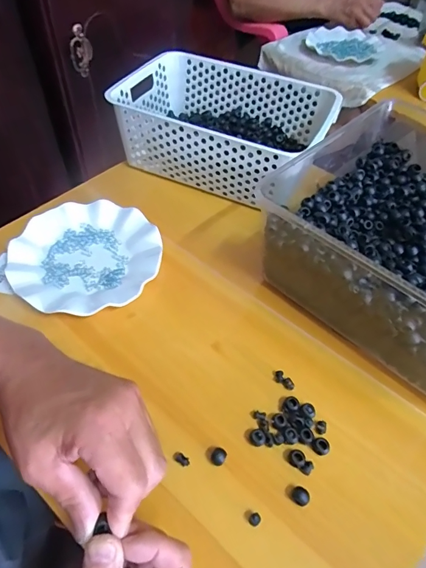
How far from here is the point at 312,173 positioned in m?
0.641

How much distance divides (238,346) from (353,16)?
95.8 cm

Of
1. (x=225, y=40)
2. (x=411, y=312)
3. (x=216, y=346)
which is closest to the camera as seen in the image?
(x=411, y=312)

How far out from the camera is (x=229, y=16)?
3.550ft

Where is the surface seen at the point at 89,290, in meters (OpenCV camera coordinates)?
(-0.150, 0.008, 0.475)

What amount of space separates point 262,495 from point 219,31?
1.483m

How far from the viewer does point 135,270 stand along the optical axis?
19.42 inches

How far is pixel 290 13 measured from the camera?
1.025 meters

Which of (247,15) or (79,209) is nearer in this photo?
(79,209)

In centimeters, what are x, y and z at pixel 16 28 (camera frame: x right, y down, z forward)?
(-32.9, -42.9, 65.9)

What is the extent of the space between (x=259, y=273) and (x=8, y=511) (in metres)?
0.387

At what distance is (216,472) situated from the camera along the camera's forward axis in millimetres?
358

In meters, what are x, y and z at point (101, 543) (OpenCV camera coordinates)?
(-0.068, 0.158, 0.238)

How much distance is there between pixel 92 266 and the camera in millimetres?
496

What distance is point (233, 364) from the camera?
42.9cm

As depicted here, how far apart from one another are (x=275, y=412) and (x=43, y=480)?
0.228 meters

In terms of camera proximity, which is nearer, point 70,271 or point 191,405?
point 191,405

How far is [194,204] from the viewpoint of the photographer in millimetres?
835

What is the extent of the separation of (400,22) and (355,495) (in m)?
1.263

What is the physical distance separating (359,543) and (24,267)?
17.82 inches

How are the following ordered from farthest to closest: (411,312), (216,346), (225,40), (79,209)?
(225,40), (79,209), (216,346), (411,312)

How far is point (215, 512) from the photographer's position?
340 millimetres

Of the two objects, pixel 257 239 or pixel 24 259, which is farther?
pixel 257 239
